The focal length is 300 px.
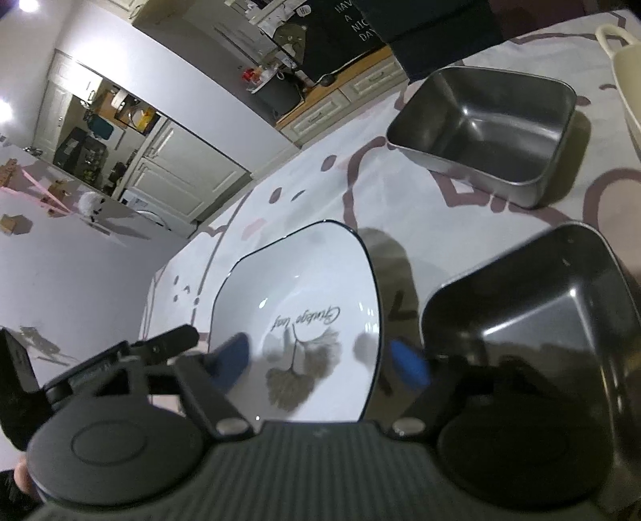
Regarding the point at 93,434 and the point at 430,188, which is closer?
the point at 93,434

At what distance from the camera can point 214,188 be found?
2424 millimetres

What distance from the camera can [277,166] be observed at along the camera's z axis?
2210 millimetres

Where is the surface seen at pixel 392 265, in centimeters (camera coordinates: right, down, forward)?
(6.1, -0.6, 25.1)

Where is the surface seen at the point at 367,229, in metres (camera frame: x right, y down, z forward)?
(0.045, -0.041, 0.285)

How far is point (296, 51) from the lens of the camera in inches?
58.56

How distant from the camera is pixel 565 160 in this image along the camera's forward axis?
16.9 centimetres

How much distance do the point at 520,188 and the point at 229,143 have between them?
2178mm

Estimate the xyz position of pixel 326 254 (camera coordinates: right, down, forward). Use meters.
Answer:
(0.004, -0.014, 0.236)

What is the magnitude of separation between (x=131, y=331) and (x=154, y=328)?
371 mm

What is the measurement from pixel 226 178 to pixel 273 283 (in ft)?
7.668

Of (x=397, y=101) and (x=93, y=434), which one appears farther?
(x=397, y=101)

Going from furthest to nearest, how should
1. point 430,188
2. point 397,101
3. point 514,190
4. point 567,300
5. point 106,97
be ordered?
point 106,97 > point 397,101 > point 430,188 > point 514,190 > point 567,300

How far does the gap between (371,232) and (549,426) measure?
24.5 centimetres

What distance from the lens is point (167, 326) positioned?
0.519 meters

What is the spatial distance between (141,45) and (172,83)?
0.374m

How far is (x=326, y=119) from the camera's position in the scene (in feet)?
6.118

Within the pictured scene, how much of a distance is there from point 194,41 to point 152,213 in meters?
1.698

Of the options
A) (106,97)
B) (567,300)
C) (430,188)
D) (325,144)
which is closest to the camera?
(567,300)

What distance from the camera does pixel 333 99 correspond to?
1.731m

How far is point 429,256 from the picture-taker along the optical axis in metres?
0.231

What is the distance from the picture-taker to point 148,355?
228 mm

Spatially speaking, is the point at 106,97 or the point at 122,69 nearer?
the point at 122,69
